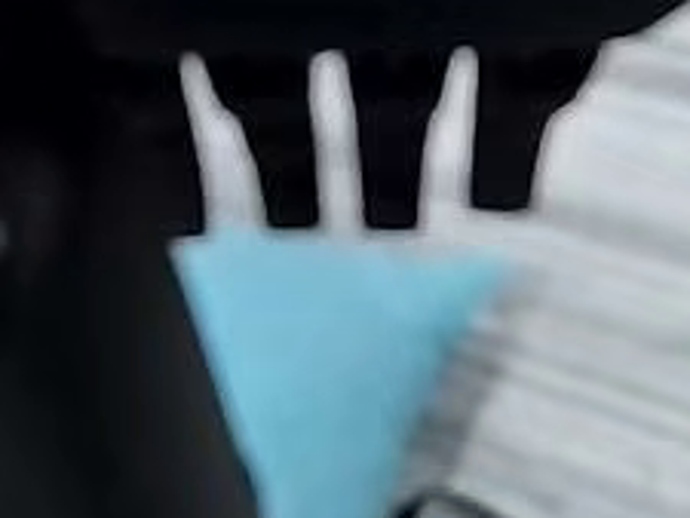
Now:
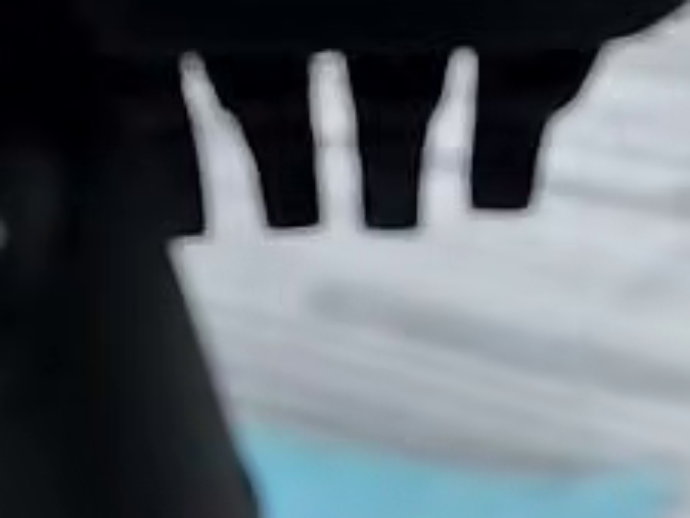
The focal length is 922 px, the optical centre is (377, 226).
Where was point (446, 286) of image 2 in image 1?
hidden
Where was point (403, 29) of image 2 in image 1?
on the gripper
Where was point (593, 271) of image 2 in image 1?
hidden
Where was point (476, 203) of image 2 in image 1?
on the gripper
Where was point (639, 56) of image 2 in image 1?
out of view
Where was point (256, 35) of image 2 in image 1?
on the gripper
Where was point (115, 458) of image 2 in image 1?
on the gripper
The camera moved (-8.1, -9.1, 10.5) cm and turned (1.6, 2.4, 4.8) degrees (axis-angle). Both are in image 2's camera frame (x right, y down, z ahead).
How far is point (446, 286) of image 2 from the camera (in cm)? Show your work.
In image 1: hidden, so can't triangulate
Depth ≈ 57.7 cm
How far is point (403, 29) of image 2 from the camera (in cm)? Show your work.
In image 1: it moves with the camera, so can't triangulate
Depth ≈ 6.8 cm
